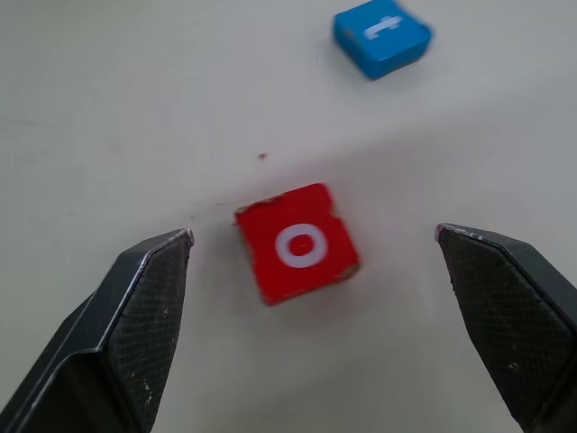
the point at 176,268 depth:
8.8 cm
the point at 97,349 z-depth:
5.5 cm
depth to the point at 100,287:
6.6 cm
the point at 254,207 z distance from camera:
10.9 cm
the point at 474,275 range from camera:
8.2 cm
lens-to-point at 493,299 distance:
7.4 cm
